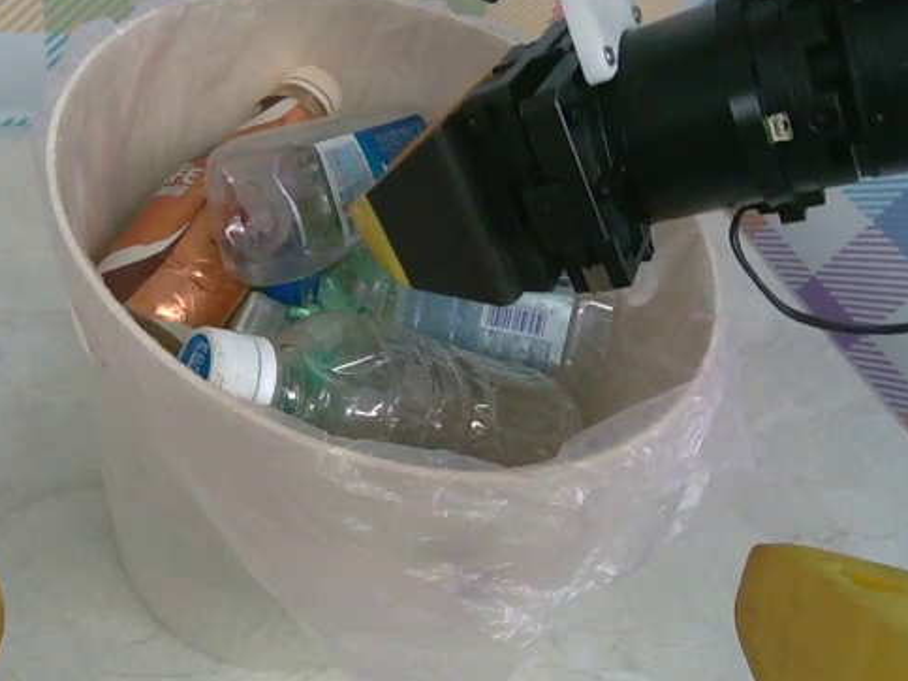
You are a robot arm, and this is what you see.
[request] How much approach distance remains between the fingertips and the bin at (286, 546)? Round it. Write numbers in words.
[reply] ten centimetres
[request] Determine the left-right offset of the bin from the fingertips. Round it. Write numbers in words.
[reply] left two centimetres
